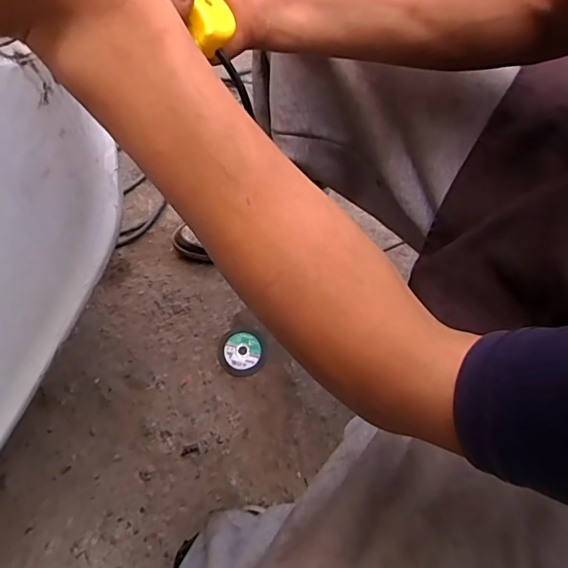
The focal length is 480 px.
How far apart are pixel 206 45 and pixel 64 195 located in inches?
9.03

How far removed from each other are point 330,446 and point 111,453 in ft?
1.291

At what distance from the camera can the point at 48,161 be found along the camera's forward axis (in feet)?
1.360

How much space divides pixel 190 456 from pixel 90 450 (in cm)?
18.5

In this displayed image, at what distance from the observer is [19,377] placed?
0.497 metres

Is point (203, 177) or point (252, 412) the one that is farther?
point (252, 412)

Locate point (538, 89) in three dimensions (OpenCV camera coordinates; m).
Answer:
(0.241, -0.184, 0.451)

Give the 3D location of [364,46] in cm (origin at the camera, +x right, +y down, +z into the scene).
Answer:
(6.1, -18.1, 36.2)

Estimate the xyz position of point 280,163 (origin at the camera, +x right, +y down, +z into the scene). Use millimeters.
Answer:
(-2, -54, 215)

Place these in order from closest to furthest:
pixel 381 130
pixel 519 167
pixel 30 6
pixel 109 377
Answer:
pixel 30 6
pixel 519 167
pixel 381 130
pixel 109 377

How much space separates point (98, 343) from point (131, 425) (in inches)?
6.65

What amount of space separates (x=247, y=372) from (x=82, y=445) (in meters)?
0.323

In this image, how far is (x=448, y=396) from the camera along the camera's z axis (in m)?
0.209

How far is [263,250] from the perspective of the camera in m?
0.209

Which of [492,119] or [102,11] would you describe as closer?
[102,11]

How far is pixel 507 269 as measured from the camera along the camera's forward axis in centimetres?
40.4

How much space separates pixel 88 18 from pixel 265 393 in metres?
0.754

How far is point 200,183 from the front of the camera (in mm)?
201

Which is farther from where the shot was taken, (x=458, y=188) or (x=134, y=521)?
(x=134, y=521)

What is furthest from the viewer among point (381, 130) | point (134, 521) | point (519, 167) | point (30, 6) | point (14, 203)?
point (134, 521)

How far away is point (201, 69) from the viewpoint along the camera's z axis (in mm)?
194

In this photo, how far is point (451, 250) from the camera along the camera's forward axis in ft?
1.461

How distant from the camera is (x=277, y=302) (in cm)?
21.7
